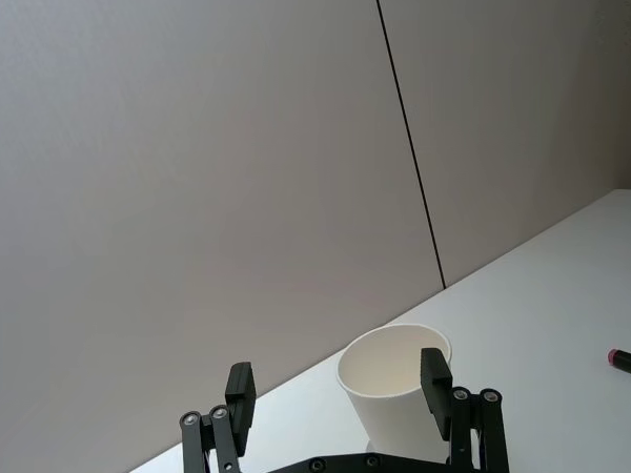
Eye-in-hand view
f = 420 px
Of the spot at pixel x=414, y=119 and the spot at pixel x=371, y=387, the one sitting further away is the spot at pixel x=414, y=119.
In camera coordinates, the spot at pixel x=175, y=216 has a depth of 425 mm.
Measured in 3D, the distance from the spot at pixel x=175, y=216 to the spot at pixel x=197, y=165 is 57 mm.
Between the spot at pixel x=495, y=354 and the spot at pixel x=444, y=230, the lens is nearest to the spot at pixel x=495, y=354.
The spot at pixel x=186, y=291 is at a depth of 441 mm.
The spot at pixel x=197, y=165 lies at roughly 428 mm from the camera.
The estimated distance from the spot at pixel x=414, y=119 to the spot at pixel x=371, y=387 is 353 mm.
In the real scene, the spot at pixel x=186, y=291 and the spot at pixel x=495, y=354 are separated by 340 mm, point to point.
